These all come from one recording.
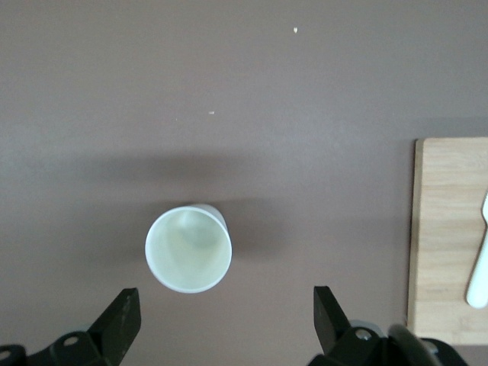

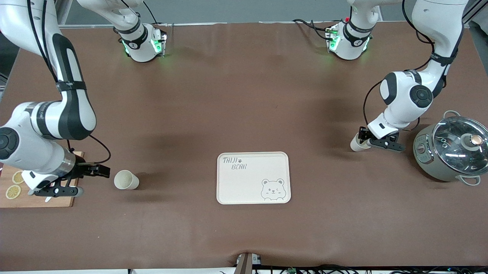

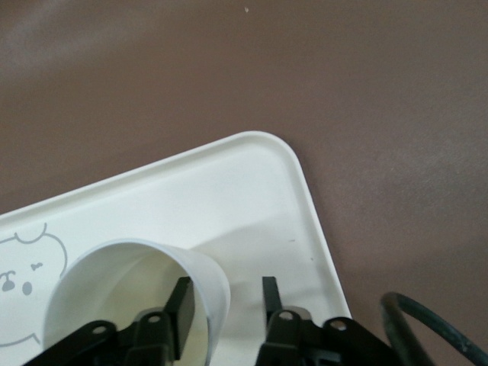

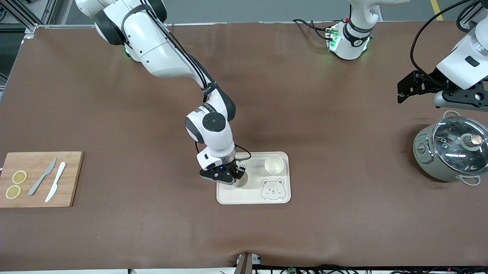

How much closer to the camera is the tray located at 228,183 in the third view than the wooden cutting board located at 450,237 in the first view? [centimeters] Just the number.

11.6

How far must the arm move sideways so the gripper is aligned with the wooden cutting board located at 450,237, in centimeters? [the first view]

24.0 right

